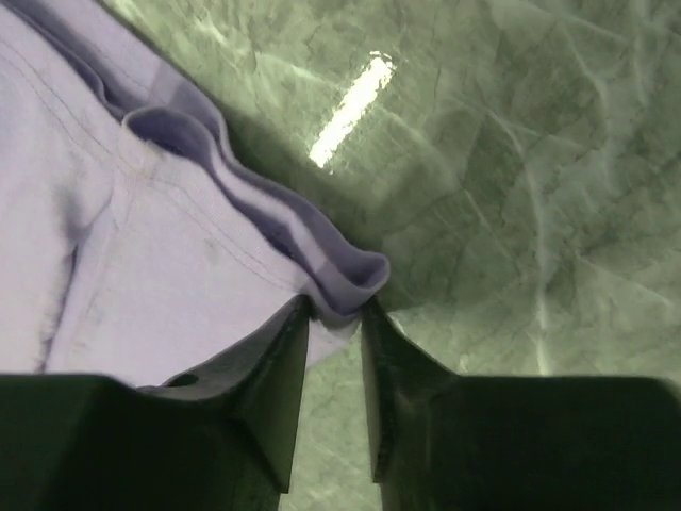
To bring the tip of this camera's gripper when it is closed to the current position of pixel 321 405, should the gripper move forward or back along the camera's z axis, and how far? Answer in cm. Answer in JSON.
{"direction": "forward", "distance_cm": 4.9}

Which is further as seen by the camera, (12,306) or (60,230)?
(12,306)

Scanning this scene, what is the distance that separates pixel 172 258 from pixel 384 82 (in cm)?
11.3

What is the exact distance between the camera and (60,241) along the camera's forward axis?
18.4 centimetres

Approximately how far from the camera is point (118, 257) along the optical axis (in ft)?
0.60

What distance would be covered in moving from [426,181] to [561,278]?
0.155 feet

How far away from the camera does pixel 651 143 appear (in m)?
0.09

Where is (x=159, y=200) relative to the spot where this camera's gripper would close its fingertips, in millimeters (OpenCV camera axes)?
(-63, -37, 1)

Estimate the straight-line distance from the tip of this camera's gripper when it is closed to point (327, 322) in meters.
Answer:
0.01

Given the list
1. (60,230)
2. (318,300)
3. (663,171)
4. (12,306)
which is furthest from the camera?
(12,306)

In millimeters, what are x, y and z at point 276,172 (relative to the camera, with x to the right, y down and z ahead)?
(-23, -26, 133)

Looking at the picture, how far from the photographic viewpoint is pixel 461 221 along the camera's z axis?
120 millimetres

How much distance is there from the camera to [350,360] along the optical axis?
17.2 cm

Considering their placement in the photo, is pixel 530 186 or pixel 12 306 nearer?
pixel 530 186

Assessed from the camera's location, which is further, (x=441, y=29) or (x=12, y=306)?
(x=12, y=306)

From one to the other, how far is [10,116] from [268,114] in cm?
10.4

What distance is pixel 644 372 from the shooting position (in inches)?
4.92

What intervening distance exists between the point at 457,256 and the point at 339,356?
0.237 feet

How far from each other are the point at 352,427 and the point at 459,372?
7.2 cm

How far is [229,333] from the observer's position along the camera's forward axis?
0.19 meters

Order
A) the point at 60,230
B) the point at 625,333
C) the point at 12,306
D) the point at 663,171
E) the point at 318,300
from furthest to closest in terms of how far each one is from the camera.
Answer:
the point at 12,306 → the point at 60,230 → the point at 318,300 → the point at 625,333 → the point at 663,171

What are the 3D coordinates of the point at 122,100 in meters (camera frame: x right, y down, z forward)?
(-0.073, -0.049, 0.133)

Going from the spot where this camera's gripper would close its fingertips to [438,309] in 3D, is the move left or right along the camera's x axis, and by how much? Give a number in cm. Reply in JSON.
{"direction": "right", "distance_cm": 3.5}

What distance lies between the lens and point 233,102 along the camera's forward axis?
12.5 cm

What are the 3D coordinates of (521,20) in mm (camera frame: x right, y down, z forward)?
(37, -50, 88)

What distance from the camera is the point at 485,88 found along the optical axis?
0.10m

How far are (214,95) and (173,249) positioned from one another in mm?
68
